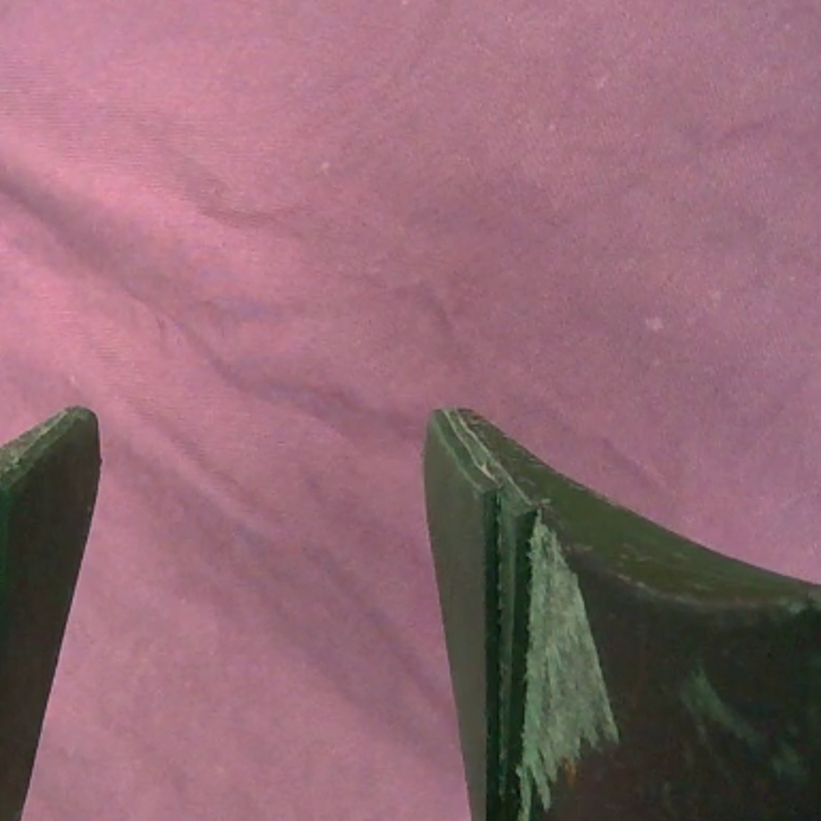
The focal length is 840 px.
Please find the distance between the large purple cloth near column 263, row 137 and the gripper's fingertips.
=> 4.5 inches
